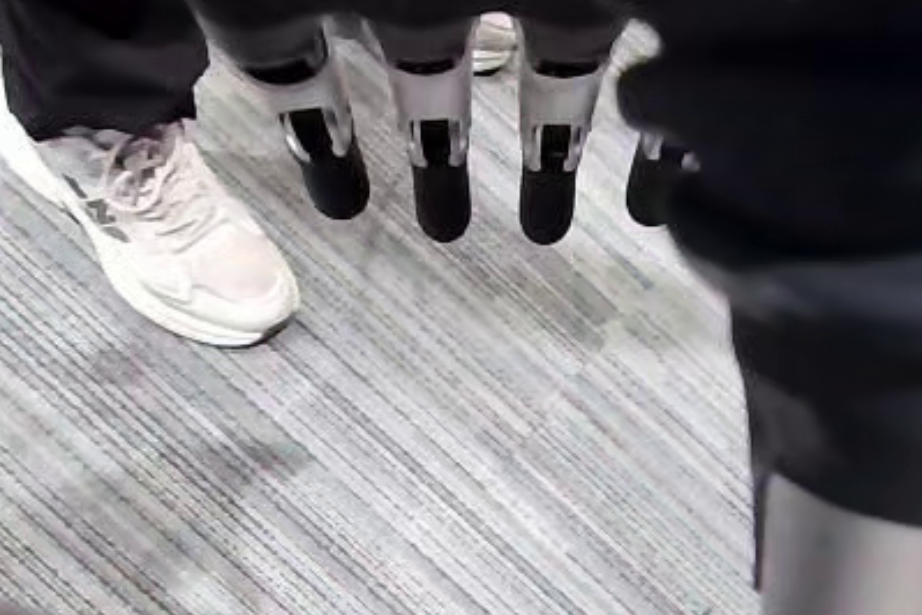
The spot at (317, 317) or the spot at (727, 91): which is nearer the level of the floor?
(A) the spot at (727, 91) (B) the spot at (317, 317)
B
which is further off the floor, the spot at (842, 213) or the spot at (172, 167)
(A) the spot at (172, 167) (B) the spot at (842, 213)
B
